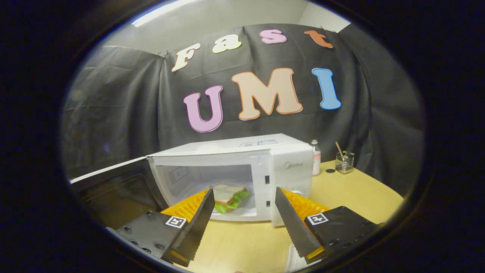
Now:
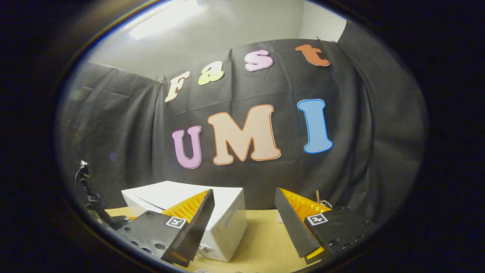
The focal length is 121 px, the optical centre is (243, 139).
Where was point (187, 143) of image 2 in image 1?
[204, 104]
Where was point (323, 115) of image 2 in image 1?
[332, 81]
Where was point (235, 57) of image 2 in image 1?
[249, 32]
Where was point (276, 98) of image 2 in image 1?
[294, 64]
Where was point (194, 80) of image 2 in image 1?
[207, 49]
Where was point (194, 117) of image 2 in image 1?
[211, 80]
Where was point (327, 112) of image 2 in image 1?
[334, 80]
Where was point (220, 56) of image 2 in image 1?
[232, 32]
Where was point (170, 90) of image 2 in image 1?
[177, 60]
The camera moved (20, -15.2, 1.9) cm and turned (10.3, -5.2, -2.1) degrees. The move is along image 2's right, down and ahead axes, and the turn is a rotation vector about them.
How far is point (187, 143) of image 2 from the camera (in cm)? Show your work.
In image 1: (204, 104)
Lens distortion: too large to triangulate
Estimated depth ≈ 74.6 cm
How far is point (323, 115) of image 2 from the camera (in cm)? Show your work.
In image 1: (332, 81)
Lens distortion: too large to triangulate
Estimated depth ≈ 49.8 cm
